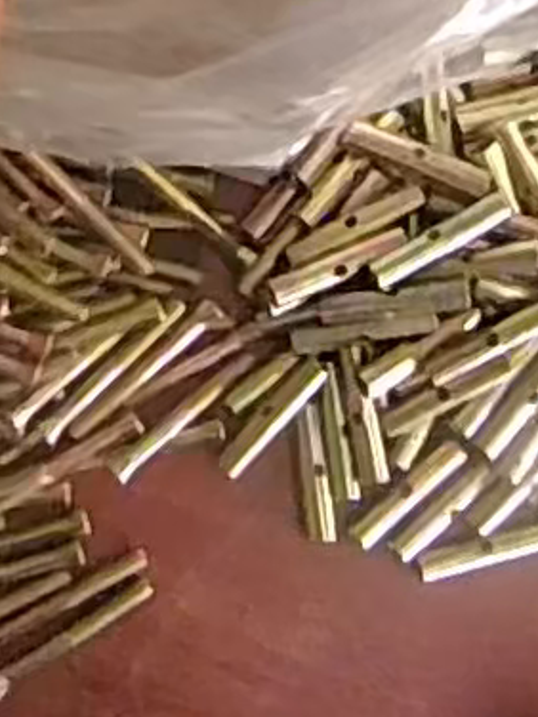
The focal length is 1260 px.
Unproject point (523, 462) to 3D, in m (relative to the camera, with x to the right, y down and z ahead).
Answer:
(0.067, 0.027, 0.333)

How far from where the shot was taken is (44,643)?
32.0cm

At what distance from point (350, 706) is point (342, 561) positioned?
4.0 cm

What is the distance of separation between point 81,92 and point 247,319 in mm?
74

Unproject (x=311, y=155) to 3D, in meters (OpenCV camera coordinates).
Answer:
(0.011, -0.051, 0.320)

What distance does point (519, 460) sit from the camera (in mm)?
332

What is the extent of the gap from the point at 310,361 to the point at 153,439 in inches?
1.76

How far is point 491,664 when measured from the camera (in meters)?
0.343

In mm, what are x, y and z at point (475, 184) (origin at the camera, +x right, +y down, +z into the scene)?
(51, -43, 310)

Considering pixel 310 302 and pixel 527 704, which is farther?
pixel 527 704

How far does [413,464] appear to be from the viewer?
332mm

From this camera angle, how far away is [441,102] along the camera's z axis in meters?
0.325

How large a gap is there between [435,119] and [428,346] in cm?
5.9

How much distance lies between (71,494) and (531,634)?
0.131 meters

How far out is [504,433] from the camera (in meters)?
0.328

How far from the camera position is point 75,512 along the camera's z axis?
0.320 metres

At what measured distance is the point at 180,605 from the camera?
327 millimetres

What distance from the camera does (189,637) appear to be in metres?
0.328

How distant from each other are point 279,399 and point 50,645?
0.087 meters
